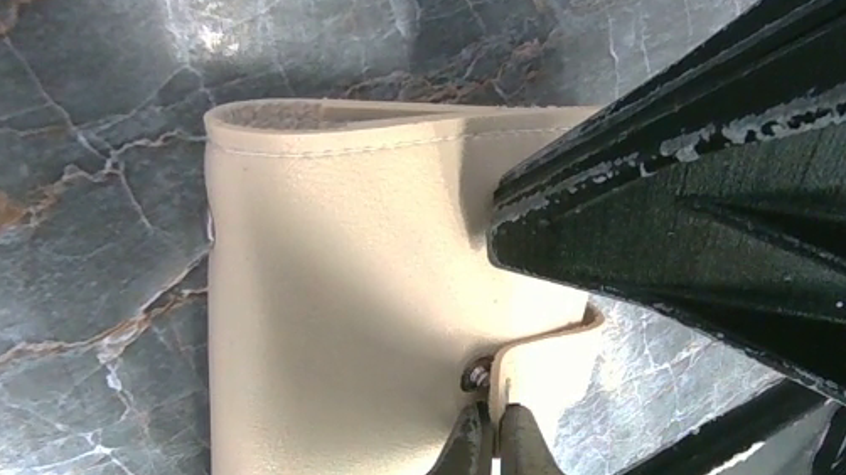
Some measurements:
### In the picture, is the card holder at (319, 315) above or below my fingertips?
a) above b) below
a

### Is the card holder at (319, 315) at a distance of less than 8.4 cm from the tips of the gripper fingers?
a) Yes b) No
a

